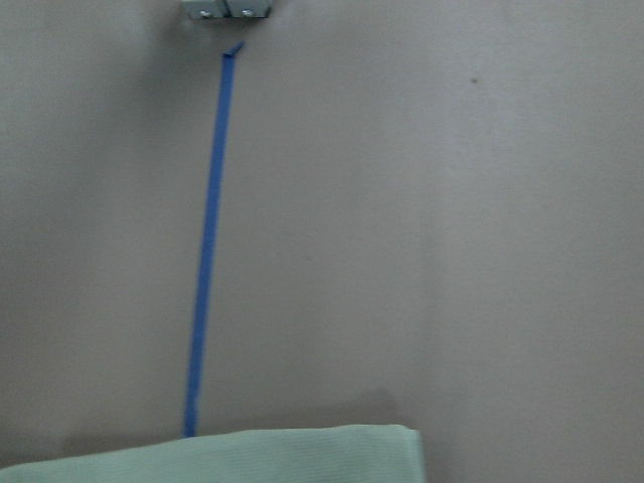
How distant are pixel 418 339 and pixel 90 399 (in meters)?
0.23

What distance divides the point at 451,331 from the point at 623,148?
0.18m

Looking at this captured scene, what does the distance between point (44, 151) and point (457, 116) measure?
0.32 meters

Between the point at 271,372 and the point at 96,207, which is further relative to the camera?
the point at 96,207

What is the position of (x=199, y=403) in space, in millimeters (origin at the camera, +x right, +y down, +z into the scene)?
(-85, 112, 319)

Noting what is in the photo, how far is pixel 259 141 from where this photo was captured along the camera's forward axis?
34.9cm

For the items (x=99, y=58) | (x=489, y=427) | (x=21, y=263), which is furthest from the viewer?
(x=99, y=58)

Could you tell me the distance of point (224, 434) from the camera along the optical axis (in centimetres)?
31.3

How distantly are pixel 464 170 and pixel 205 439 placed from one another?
25.8cm

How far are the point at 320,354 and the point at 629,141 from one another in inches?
10.38

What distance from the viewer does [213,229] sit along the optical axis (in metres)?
0.34

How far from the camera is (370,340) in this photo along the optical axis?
31.8 cm

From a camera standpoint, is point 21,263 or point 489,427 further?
point 21,263

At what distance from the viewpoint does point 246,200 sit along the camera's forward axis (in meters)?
0.34

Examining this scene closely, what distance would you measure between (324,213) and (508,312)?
0.14m

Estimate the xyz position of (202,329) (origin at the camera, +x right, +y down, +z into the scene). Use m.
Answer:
(-0.085, 0.063, 0.328)

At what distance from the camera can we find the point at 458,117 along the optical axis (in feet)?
1.12

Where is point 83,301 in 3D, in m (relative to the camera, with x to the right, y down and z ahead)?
(-0.175, 0.045, 0.339)

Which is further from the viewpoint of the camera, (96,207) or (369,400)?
(96,207)

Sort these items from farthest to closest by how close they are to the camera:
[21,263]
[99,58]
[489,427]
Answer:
1. [99,58]
2. [21,263]
3. [489,427]

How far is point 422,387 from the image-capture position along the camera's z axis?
0.31 m

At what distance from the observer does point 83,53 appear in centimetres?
37.3

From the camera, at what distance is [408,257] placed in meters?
0.33
